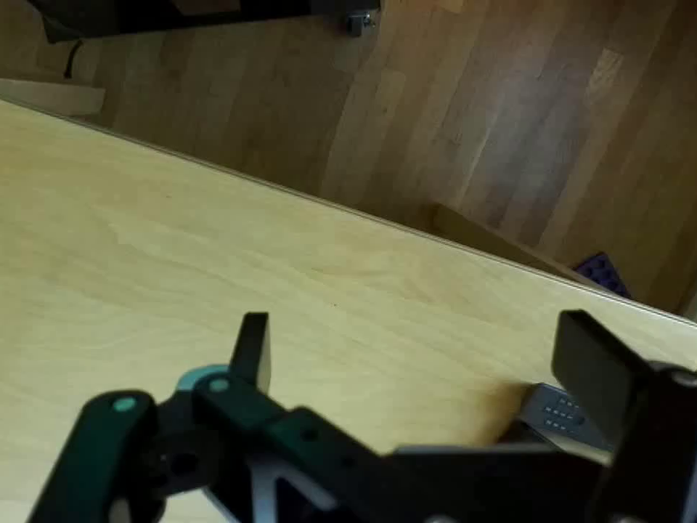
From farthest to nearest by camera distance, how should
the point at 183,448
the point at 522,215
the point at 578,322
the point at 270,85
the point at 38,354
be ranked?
1. the point at 522,215
2. the point at 270,85
3. the point at 38,354
4. the point at 578,322
5. the point at 183,448

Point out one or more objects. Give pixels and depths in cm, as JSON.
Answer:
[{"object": "oblong black remote", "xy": [562, 413], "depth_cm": 55.9}, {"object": "pale wooden table", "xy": [65, 255], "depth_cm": 46.1}]

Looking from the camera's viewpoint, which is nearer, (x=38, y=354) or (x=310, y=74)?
(x=38, y=354)

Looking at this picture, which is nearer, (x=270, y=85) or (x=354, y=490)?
(x=354, y=490)

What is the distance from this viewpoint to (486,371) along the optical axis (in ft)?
1.82

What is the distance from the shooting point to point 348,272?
503mm

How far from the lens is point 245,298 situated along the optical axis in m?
0.50

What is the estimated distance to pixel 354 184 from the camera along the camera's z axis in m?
1.27

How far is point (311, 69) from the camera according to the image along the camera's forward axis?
1178mm

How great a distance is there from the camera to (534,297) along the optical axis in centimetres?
53.9

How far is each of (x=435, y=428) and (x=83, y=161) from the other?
42.9 cm

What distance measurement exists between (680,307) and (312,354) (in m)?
1.34

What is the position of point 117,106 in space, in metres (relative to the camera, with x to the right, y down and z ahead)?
(-0.505, -0.339, 1.137)

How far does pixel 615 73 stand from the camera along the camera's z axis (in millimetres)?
1284

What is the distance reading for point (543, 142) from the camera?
1309mm

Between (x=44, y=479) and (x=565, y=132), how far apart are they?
1258mm

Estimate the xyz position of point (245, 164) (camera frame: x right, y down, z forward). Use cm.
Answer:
(-23.7, -22.3, 121.4)

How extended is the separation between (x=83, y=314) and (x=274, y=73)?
835mm
